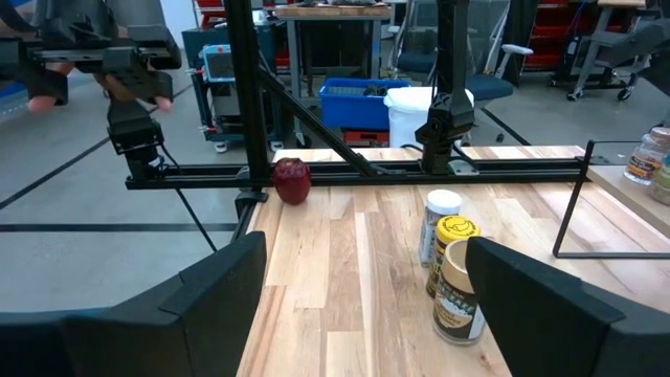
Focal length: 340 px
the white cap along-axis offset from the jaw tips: 32 centimetres
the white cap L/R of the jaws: Right
